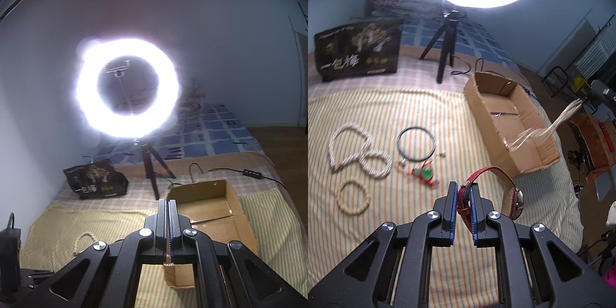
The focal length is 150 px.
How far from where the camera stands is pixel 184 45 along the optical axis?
119.8 centimetres

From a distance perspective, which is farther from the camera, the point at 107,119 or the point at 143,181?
the point at 143,181

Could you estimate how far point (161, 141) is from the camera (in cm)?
87.2

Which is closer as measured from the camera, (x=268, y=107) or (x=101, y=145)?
(x=101, y=145)

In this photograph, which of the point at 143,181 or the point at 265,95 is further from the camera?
the point at 265,95

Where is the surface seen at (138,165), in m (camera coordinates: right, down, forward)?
(-0.073, 0.051, 0.668)

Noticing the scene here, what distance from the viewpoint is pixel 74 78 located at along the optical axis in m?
0.802

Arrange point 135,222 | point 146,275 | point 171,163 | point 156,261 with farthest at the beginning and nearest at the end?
point 171,163, point 135,222, point 146,275, point 156,261

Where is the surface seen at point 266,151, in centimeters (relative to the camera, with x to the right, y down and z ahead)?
(99.0, -4.6, 101.6)

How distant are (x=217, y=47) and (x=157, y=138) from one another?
47.81 inches

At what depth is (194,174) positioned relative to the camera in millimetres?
512

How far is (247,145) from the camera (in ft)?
1.980

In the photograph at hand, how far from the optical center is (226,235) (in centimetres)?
27.0

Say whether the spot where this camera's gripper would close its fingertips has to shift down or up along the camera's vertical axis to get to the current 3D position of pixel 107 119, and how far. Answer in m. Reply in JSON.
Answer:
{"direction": "up", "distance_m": 0.145}

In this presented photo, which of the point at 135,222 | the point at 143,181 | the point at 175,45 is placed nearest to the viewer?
the point at 135,222

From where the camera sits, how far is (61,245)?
345mm

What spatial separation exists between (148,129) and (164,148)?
0.381m

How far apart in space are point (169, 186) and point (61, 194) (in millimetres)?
540

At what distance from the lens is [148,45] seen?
0.273m

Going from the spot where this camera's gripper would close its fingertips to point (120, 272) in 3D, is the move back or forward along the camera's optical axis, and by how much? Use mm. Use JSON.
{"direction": "back", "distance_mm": 84}

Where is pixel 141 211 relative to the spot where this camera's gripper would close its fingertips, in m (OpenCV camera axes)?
(-0.049, 0.125, 0.286)

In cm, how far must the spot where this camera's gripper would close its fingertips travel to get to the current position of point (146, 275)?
25.2

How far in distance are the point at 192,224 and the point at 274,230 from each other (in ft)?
0.712

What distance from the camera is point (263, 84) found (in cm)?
116.6

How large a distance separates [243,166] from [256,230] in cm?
27.3

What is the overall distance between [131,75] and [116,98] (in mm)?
78

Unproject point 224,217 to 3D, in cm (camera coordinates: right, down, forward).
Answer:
(17.9, 16.0, 31.4)
